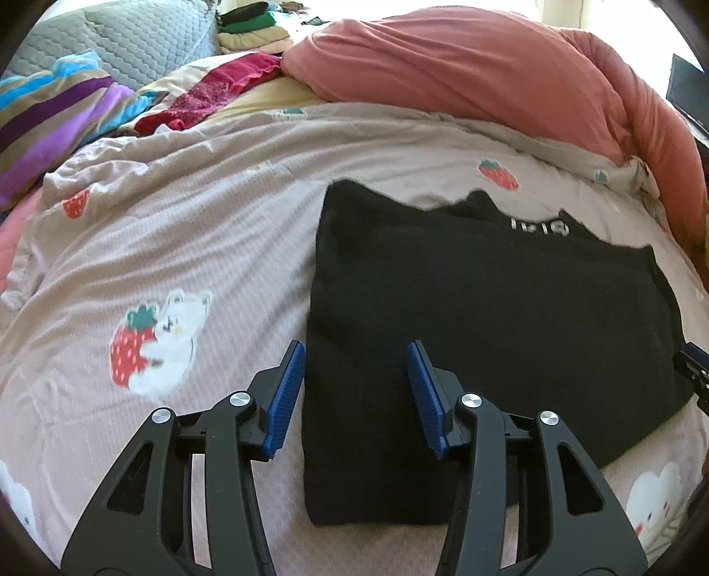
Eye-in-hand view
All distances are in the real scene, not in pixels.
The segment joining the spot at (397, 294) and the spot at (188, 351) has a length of 13.7cm.
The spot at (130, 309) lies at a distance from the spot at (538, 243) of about 36.3cm.
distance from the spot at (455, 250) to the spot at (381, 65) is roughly 38.4cm
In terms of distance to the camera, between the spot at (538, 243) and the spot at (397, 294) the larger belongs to the spot at (538, 243).
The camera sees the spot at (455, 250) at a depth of 18.0cm.
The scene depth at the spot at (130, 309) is 16.7cm.
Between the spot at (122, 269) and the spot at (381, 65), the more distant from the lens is the spot at (381, 65).
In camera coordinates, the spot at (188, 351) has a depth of 15.0cm.
